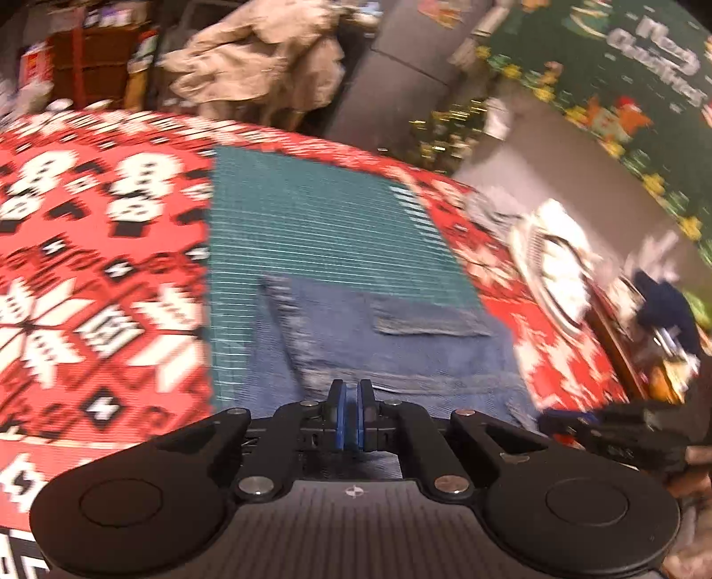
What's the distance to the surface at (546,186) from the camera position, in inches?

About 40.8 in from the camera.

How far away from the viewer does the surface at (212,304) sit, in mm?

About 204 mm from the camera.

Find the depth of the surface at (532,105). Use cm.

About 97.7 cm from the camera.

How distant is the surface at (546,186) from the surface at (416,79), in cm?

They're about 80.8 cm apart.

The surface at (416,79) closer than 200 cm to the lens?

yes

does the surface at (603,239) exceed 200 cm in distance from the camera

no

